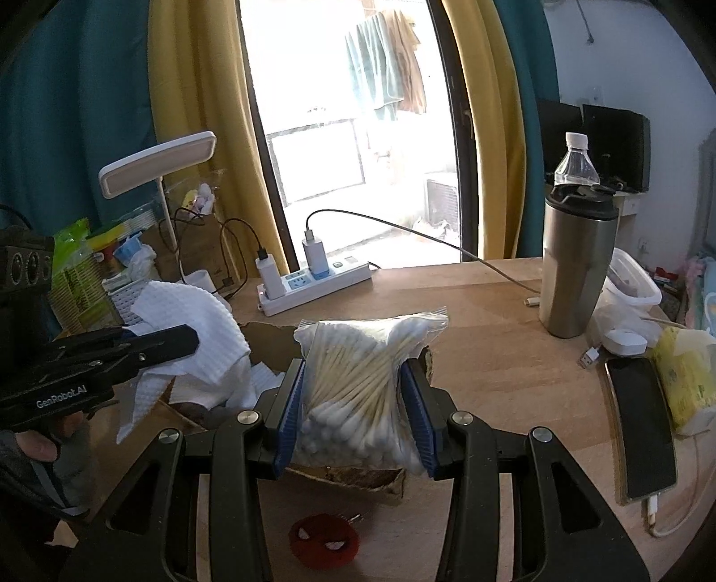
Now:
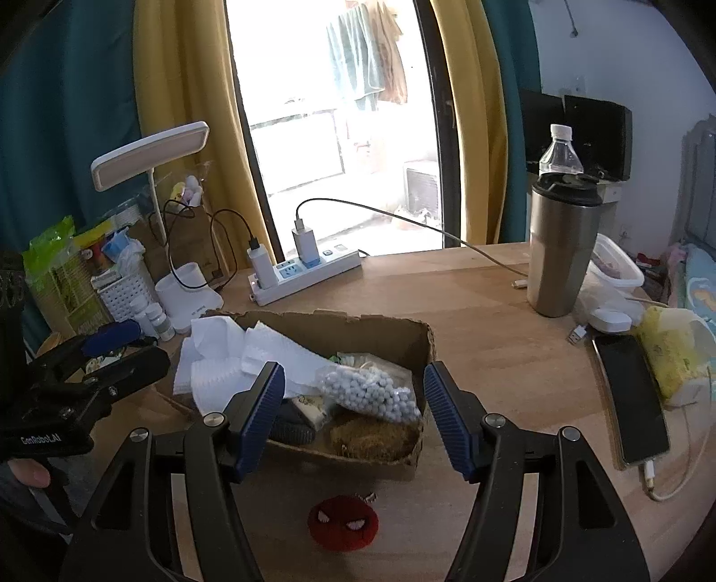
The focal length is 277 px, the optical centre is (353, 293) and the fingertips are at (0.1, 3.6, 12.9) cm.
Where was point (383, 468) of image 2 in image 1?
[366, 493]
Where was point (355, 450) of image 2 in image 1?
[337, 471]
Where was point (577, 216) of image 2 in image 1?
[590, 231]
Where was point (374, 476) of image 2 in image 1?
[360, 497]
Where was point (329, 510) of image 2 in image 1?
[310, 528]
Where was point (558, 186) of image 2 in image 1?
[572, 198]
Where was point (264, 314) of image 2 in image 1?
[265, 326]
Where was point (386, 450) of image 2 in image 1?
[368, 474]
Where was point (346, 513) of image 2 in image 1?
[327, 532]
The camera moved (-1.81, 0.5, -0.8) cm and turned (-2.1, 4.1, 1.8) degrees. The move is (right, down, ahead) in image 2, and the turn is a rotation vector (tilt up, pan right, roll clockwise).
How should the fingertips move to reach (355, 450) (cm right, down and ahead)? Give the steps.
In image 1: (337, 471)
Lens distortion: noticeable, but triangulation still works here
Without the rotation = (337, 471) rotated by (2.1, -4.1, -1.8) degrees = (323, 459)
Disparity in x = 323 - 355 = -32 px
Pixels from centre = 323 - 353 = -30 px
Depth = (focal length * move right - pixels from centre * move ahead) / disparity = (277 * (-1.81) - (-30) * (-0.8)) / (-32) = (-501.37 - 24) / (-32) = -525.37 / (-32) = 16.4 cm
Right of the camera ~ 0.1 cm
Down from the camera ~ 10.5 cm
Offset = (right, down, depth) - fingertips = (0.1, 10.5, 16.4) - (0.1, 3.6, 12.9) = (0.0, 6.9, 3.5) cm
If I closed now, would that point be between the fingertips? no
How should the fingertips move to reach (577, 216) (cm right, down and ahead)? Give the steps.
In image 1: (590, 231)
Lens distortion: too large to triangulate
Depth ~ 20.1 cm
Right of the camera ~ 22.3 cm
Down from the camera ~ -7.6 cm
Offset = (right, down, depth) - fingertips = (22.3, -7.6, 20.1) - (0.1, 3.6, 12.9) = (22.2, -11.2, 7.2) cm
If I closed now, would that point be between the fingertips? no
